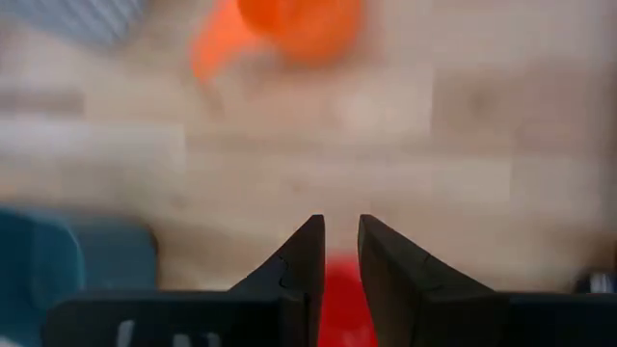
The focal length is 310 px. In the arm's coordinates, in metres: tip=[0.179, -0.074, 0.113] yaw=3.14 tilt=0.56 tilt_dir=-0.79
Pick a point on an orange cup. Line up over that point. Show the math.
Orange cup: pixel (309, 27)
Where the gripper would land: (400, 206)
Offset right in the picture ≈ -0.066 m
Offset up in the picture ≈ 0.140 m
Picture right, in the arm's axes = (cos(yaw), sin(yaw)) = (cos(3.14), sin(3.14)) = (-1.000, 0.002)
Picture up, in the arm's axes = (-sin(yaw), cos(yaw)) = (-0.002, -1.000)
Move = offset right × picture right + offset up × picture up = -0.066 × (-1.000, 0.002) + 0.140 × (-0.002, -1.000) = (0.066, -0.140) m
Goal = tip + move = (0.179, -0.074) + (0.066, -0.140) = (0.245, -0.214) m
Length of the move = √(0.066² + (-0.140)²) = 0.155 m
Already lined up (within 0.02 m)? 0.155 ≥ 0.02, so no
